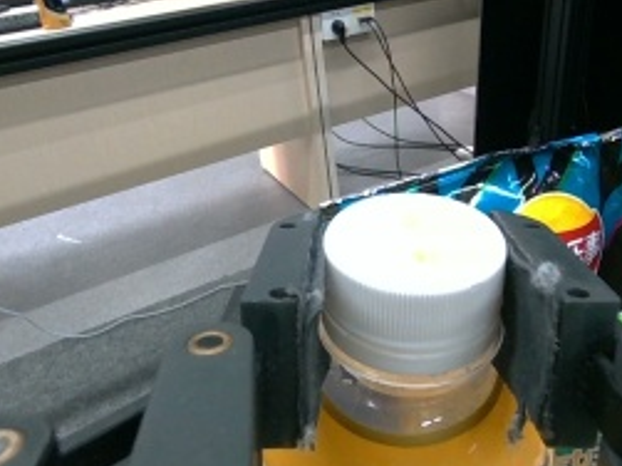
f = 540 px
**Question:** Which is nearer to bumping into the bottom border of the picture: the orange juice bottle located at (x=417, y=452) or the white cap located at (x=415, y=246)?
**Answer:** the orange juice bottle

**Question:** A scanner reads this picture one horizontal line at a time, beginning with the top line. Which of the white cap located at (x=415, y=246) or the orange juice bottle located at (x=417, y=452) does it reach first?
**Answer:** the white cap

